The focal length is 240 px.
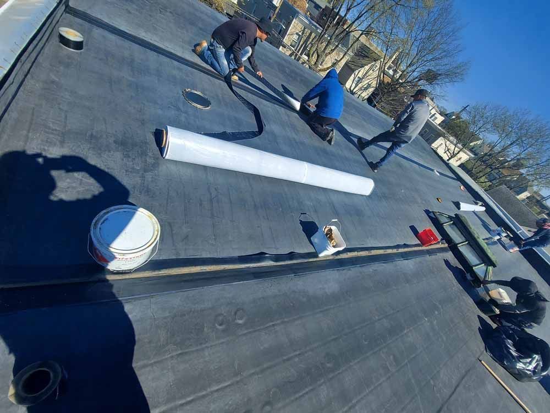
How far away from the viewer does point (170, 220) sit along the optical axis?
223 cm

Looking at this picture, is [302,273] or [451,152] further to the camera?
[451,152]

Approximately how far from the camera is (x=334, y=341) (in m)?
2.47

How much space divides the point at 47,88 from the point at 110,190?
4.34ft

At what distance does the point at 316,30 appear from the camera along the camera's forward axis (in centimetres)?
2345

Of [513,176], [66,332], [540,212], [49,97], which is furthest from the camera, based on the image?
[540,212]

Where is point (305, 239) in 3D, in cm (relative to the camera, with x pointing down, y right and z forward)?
(43, 40, 311)

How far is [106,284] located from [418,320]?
153 inches

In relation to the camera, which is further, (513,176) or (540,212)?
(540,212)

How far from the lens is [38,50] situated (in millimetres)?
2506

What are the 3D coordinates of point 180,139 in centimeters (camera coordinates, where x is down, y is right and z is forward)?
(-72, -102, 258)

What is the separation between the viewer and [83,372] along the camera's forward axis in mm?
1384

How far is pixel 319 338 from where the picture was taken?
238 centimetres

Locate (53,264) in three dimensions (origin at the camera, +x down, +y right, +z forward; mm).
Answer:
(391, -1492, 1609)

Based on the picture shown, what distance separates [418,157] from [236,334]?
399 inches

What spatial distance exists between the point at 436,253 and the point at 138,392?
5.46 m

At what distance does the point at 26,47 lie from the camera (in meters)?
2.28

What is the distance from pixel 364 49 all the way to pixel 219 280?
34.2 m

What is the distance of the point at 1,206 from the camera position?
5.42 feet

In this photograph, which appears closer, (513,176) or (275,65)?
(275,65)

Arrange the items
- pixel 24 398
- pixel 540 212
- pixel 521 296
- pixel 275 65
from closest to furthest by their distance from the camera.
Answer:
pixel 24 398 → pixel 521 296 → pixel 275 65 → pixel 540 212

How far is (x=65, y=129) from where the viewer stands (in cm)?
222

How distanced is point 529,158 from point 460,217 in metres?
30.9
